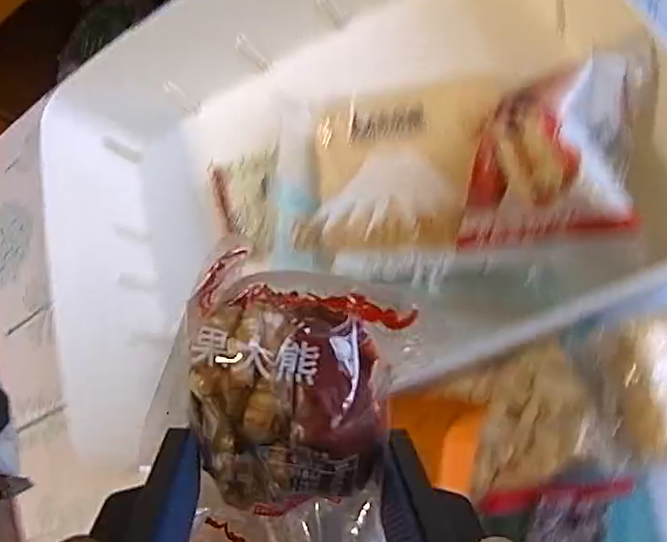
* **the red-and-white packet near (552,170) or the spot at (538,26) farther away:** the spot at (538,26)
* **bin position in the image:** (101,179)
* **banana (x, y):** not in this picture
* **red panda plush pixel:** not found
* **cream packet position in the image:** (396,179)
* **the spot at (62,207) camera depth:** 30.7 cm
